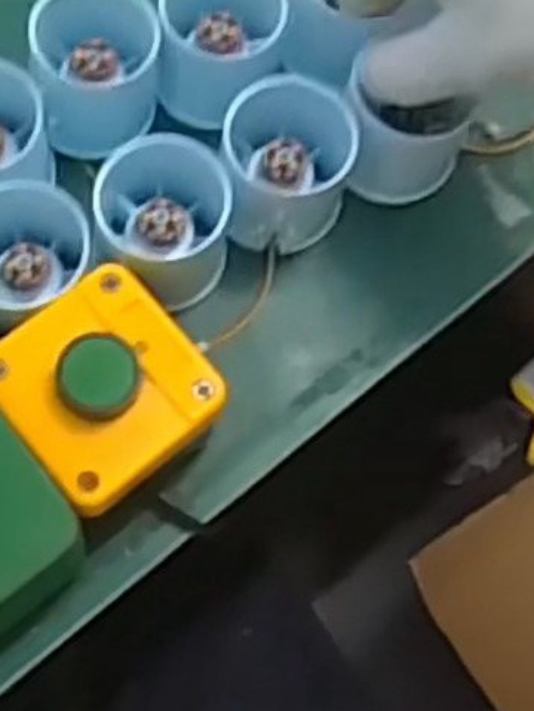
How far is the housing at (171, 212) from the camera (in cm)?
43.7
